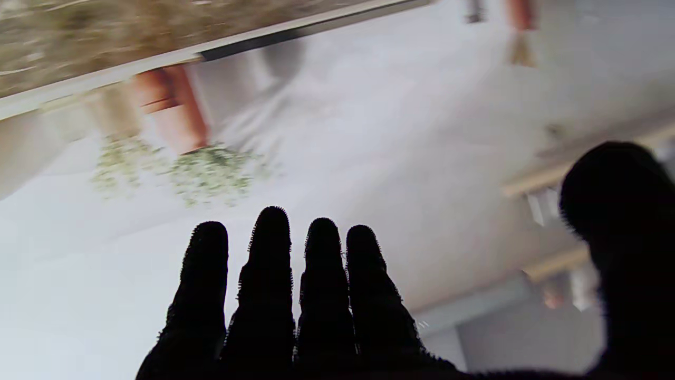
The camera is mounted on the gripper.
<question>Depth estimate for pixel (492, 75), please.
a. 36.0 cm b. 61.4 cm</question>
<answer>b. 61.4 cm</answer>
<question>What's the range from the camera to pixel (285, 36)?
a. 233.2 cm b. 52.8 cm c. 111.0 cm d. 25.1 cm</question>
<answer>b. 52.8 cm</answer>
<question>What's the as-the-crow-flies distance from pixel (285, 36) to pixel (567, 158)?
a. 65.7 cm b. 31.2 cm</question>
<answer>a. 65.7 cm</answer>
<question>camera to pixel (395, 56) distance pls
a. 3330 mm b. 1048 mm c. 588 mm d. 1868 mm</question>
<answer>c. 588 mm</answer>
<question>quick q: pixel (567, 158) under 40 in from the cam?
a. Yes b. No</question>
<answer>a. Yes</answer>
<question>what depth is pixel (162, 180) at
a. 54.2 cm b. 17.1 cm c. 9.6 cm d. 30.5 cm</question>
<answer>a. 54.2 cm</answer>
